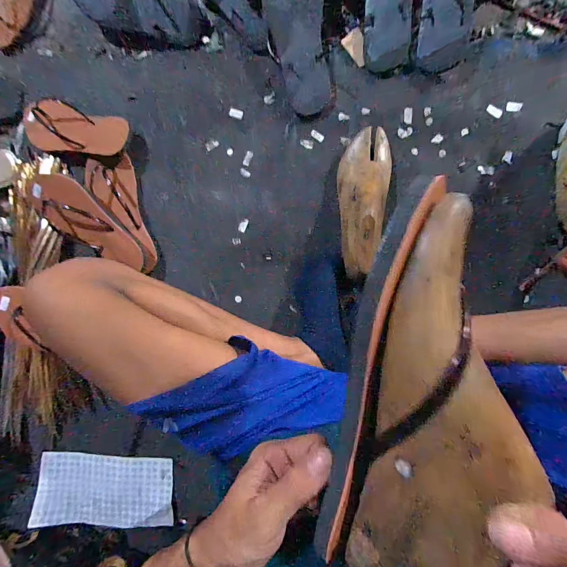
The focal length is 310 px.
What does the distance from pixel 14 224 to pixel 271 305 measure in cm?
51.1

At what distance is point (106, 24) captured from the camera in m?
0.55

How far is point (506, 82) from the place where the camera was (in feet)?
1.61

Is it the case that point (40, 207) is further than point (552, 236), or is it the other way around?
point (40, 207)

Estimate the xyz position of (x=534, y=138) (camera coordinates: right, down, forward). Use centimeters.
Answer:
(38.5, -22.2, 47.7)

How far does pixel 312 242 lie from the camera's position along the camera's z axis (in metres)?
0.54

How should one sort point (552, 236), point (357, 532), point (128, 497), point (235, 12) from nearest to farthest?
point (357, 532)
point (552, 236)
point (235, 12)
point (128, 497)

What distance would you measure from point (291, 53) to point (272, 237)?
0.995ft

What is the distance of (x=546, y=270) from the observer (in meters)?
0.48

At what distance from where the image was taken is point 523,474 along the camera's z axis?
0.15 m

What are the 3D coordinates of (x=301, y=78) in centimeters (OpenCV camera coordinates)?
(2.9, -34.3, 52.0)

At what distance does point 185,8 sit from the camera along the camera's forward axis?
54.4cm

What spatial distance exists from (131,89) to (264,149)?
0.861 ft

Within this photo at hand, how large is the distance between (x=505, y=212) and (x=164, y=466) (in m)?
0.75

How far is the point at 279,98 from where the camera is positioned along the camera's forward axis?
53.0 centimetres

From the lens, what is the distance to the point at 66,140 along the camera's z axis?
543mm

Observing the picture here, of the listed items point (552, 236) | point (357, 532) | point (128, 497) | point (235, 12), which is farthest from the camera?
point (128, 497)

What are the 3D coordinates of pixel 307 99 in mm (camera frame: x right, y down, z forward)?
(41, -310, 525)

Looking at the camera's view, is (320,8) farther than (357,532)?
Yes

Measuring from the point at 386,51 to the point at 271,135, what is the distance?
0.714 ft

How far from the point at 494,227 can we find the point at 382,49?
1.105 ft

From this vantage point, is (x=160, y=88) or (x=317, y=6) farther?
(x=160, y=88)

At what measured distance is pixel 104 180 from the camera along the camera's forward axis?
1.746 feet
